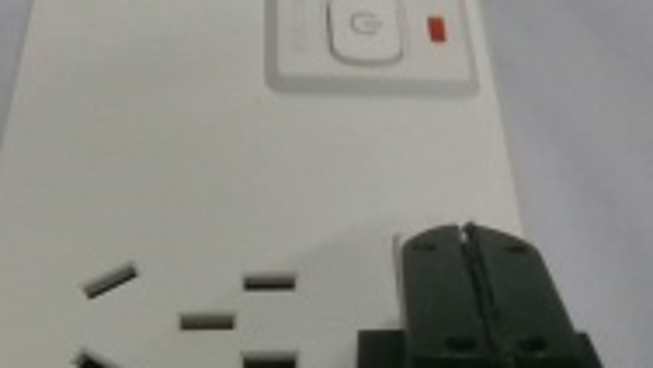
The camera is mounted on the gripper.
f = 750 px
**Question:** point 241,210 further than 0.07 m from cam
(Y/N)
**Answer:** Y

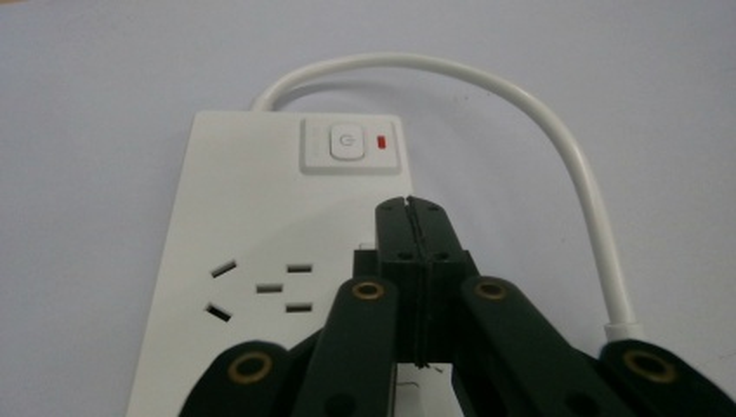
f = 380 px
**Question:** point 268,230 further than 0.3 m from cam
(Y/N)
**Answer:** N

